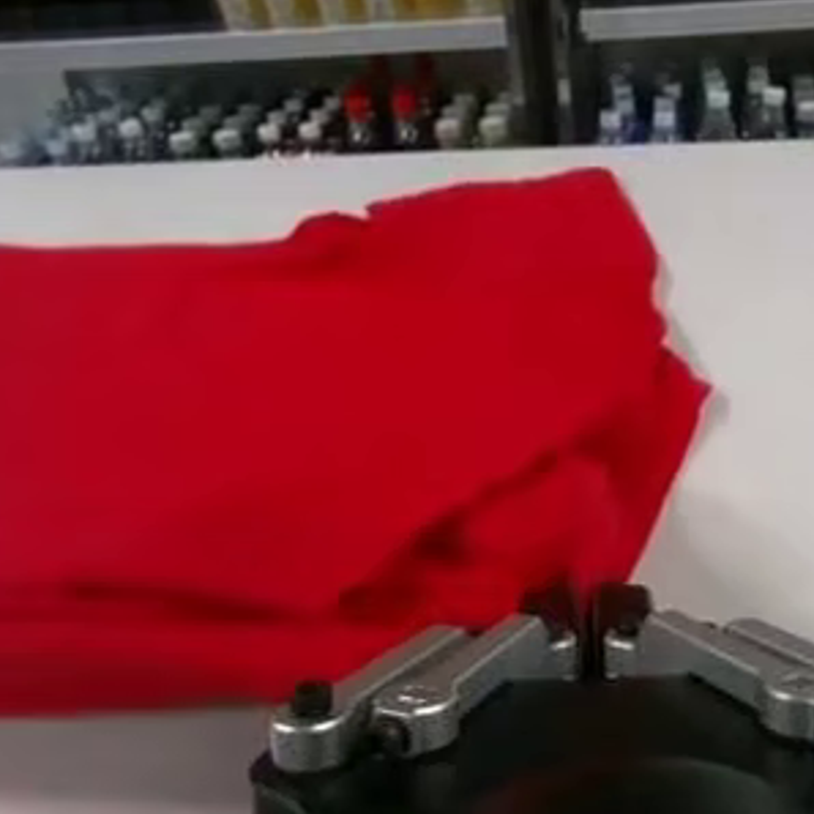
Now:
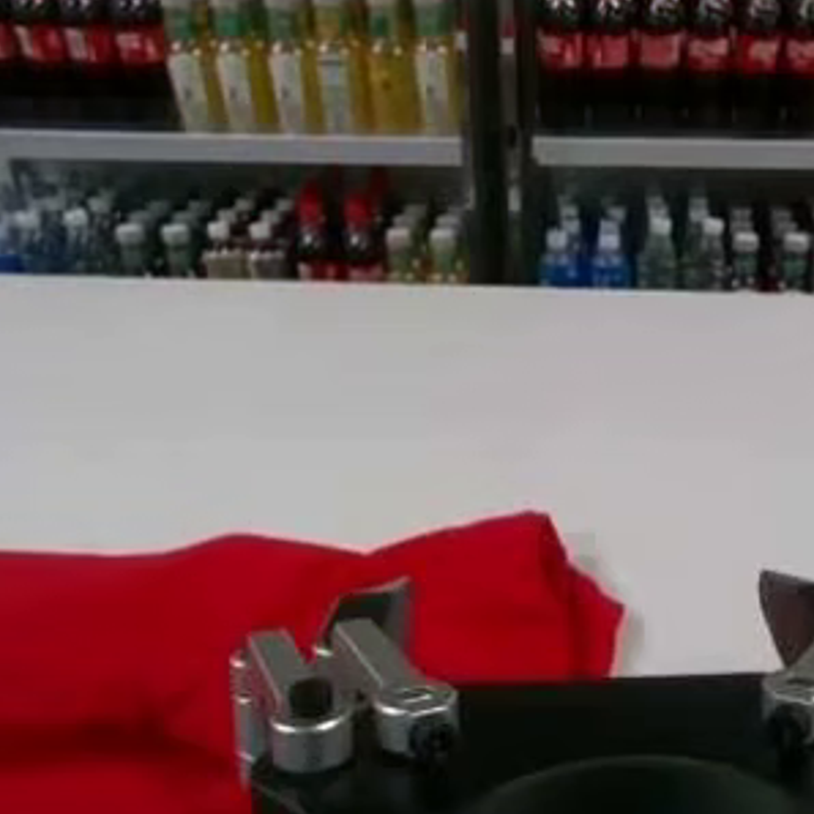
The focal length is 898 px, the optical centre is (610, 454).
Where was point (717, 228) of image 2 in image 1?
[778, 97]
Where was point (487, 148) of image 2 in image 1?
[533, 27]
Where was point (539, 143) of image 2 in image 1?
[587, 16]
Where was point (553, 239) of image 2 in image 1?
[606, 120]
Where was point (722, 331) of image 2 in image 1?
[771, 182]
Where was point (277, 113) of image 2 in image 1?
[317, 3]
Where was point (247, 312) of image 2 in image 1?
[279, 190]
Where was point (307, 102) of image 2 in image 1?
out of view
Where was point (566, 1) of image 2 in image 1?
out of view
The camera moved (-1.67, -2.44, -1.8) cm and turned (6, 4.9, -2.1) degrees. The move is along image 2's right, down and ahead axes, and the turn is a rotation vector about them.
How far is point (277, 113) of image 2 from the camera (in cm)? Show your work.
Match in image 1: (317, 3)
Lens distortion: small
Corrected for the turn = (317, 3) rotated by (-6, -4.9, 2.1) degrees = (260, 92)
Shift in y = 92 - 113 = -21 px
Pixels from centre = 92 - 454 = -362 px
Depth = (focal length * move down - pixels from centre * move ahead) / shift = (898 * (-2.44) - (-362) * (-1.8)) / (-21) = (-2191.12 - 651.6) / (-21) = -2842.72 / (-21) = 135.4 cm
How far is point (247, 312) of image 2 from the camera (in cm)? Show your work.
Match in image 1: (279, 190)
Lens distortion: small
Corrected for the turn = (279, 190) rotated by (-6, -4.9, 2.1) degrees = (207, 269)
Shift in y = 269 - 312 = -43 px
Pixels from centre = 269 - 454 = -185 px
Depth = (focal length * move down - pixels from centre * move ahead) / shift = (898 * (-2.44) - (-185) * (-1.8)) / (-43) = (-2191.12 - 333) / (-43) = -2524.12 / (-43) = 58.7 cm
